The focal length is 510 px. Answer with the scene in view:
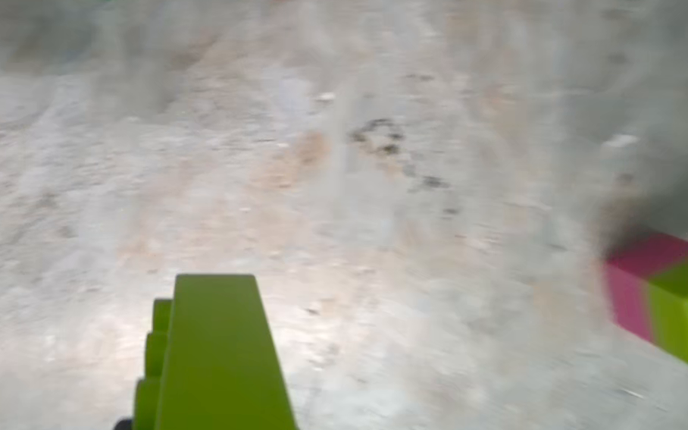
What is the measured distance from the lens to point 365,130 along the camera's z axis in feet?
0.698

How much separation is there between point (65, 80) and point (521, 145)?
18.8 cm

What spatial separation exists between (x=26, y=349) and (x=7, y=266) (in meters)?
0.034

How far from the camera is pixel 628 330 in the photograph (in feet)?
0.908

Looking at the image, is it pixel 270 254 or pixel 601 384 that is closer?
pixel 270 254

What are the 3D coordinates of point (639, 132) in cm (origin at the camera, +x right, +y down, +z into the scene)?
(12.1, -3.6, 26.1)

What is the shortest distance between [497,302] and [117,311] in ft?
0.544

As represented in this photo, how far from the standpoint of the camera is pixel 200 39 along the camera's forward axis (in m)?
0.178

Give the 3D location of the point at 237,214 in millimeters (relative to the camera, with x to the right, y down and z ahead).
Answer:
(-43, 0, 202)

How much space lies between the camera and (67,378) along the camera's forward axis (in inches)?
7.64

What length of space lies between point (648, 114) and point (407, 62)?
113 mm

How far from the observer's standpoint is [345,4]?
0.641ft

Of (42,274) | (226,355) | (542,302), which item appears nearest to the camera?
(226,355)

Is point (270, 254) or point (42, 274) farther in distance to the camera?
point (270, 254)

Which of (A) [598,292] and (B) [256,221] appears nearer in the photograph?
(B) [256,221]

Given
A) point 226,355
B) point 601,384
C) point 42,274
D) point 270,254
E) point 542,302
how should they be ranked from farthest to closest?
point 601,384 > point 542,302 > point 270,254 > point 42,274 > point 226,355

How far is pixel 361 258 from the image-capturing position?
0.746 feet

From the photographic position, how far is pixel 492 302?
0.257 metres

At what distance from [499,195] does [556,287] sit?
52 mm

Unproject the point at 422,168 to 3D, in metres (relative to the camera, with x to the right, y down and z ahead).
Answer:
(0.029, -0.019, 0.227)

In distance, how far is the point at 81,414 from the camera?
0.200 metres

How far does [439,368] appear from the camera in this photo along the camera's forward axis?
25.6 cm

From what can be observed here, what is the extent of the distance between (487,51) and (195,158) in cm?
12.4
